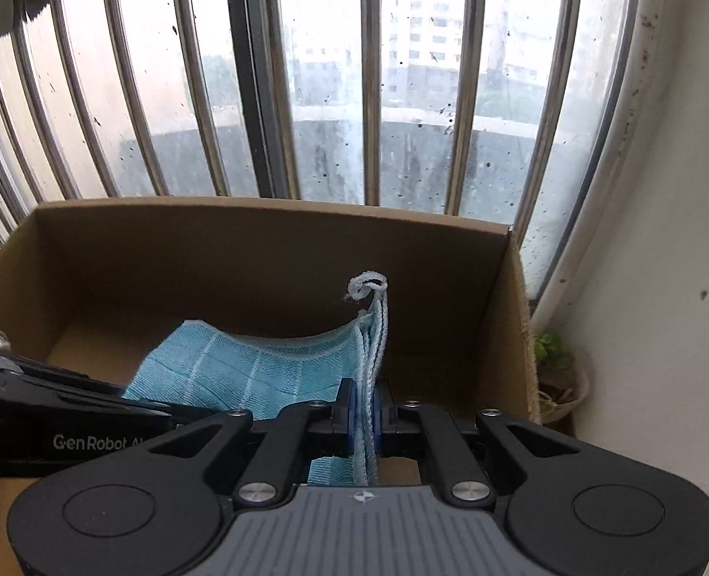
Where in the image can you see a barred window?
(328, 87)

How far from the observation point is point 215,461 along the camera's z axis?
0.213ft

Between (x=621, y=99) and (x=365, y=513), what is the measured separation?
543 mm

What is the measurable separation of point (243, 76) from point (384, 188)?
0.271 metres

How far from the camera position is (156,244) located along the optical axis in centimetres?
21.9

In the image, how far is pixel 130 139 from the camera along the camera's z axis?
0.487 meters

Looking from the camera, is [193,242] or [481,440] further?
[193,242]

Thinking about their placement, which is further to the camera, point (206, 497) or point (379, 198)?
point (379, 198)

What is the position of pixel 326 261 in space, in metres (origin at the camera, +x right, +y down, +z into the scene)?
(-0.015, -0.015, 0.203)

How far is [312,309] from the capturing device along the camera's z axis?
23.5 centimetres

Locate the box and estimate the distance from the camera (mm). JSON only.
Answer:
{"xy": [269, 238], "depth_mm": 198}

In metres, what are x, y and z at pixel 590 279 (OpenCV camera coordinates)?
(0.462, -0.019, 0.608)

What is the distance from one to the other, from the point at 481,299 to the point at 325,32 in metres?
0.379

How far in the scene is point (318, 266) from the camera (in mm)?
207

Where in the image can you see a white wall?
(684,307)

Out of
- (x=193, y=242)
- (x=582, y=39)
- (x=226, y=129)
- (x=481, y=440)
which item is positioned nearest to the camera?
(x=481, y=440)

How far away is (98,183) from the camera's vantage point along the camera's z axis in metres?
0.552

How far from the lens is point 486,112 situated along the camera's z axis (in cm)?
41.6

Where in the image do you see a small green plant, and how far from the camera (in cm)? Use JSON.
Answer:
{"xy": [555, 356], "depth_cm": 66.1}

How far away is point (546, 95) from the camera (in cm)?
37.4

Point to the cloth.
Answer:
(269, 371)

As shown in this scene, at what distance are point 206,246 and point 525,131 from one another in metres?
0.429
